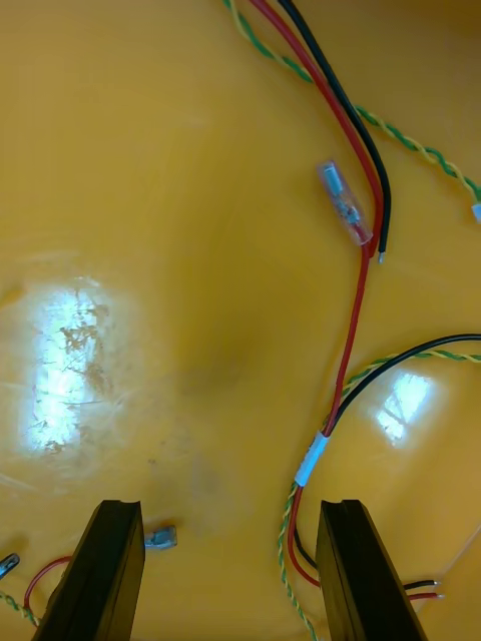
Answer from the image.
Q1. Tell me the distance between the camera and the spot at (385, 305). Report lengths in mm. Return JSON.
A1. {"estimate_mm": 116}

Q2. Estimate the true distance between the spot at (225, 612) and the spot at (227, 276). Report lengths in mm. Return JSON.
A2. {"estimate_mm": 153}

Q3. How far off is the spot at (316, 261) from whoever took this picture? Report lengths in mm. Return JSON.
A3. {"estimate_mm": 110}

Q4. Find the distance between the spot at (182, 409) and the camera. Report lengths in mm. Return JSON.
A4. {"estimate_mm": 129}

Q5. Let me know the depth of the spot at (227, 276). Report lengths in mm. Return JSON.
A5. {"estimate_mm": 111}

